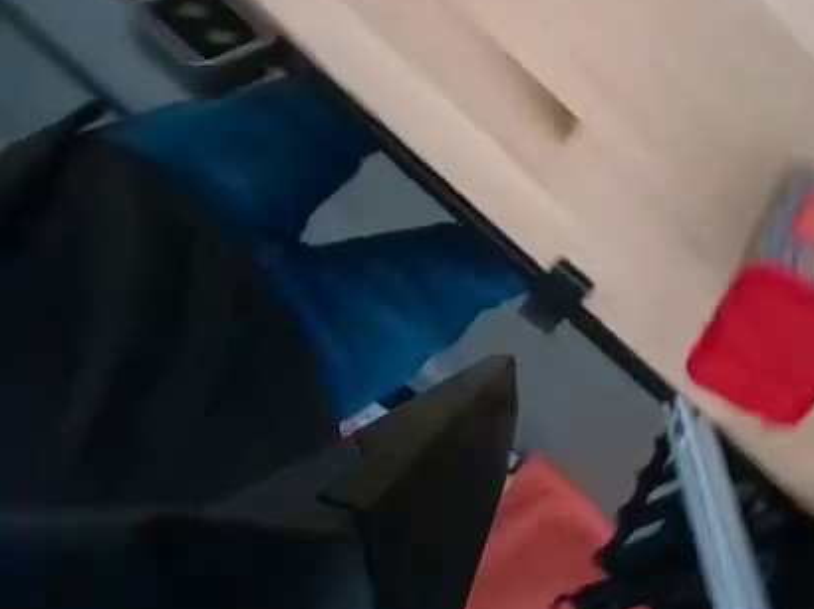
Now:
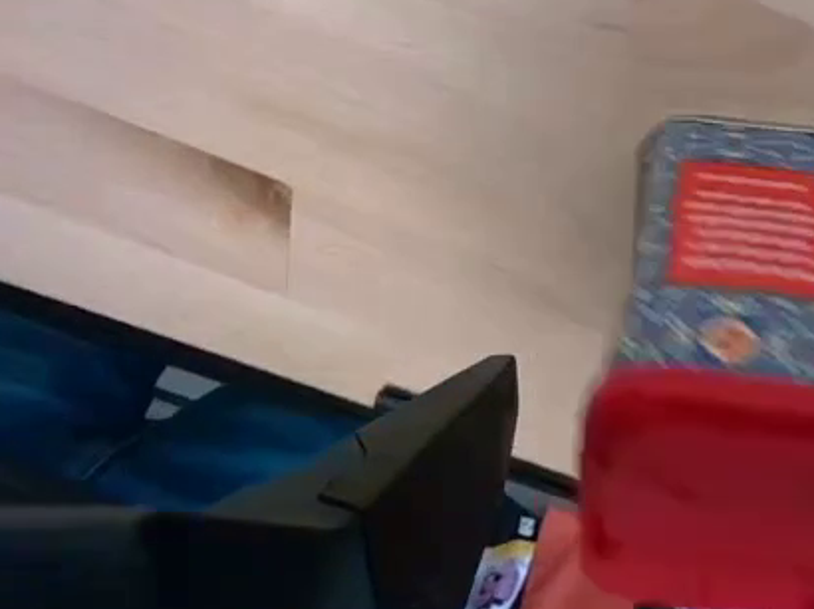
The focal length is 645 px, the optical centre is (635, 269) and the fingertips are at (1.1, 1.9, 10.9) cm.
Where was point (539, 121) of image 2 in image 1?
[738, 136]
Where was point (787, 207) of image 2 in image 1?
out of view
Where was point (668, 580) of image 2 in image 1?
[732, 372]
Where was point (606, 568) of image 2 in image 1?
[705, 358]
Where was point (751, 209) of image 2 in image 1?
out of view
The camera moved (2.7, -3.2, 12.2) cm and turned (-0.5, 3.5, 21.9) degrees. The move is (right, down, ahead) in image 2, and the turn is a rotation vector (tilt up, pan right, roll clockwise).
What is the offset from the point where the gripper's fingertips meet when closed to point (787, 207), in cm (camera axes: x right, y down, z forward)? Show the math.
Same point in image 1: out of view, so can't triangulate
Depth by eye ≈ 11.6 cm
Right of the camera = (x - centre x) · depth / focal length = (787 - 635) · 11.6 / 645 = 2.7 cm
Down from the camera = (y - centre y) · depth / focal length = (207 - 269) · 11.6 / 645 = -1.1 cm
Offset = (right, down, depth) - fingertips = (2.7, -1.1, 11.6) - (1.1, 1.9, 10.9) = (1.6, -3.0, 0.7) cm
Between the fingers? no
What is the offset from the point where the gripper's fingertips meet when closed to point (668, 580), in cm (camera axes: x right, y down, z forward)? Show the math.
Same point in image 1: (732, 372)
Lens distortion: small
With the camera's turn undone = (732, 372) rotated by (0.5, -3.5, -21.9) degrees = (723, 330)
Parallax in y = 330 - 580 = -250 px
Pixels from centre = 330 - 269 = 61 px
Depth = (focal length · move down - pixels from centre · move ahead) / parallax = (645 · (-3.2) - 61 · 12.2) / (-250) = (-2064 - 744.2) / (-250) = -2808.2 / (-250) = 11.2 cm
Right of the camera = (x - centre x) · depth / focal length = (668 - 635) · 11.2 / 645 = 0.6 cm
Down from the camera = (y - centre y) · depth / focal length = (580 - 269) · 11.2 / 645 = 5.4 cm
Offset = (right, down, depth) - fingertips = (0.6, 5.4, 11.2) - (1.1, 1.9, 10.9) = (-0.5, 3.5, 0.3) cm
Between the fingers? no
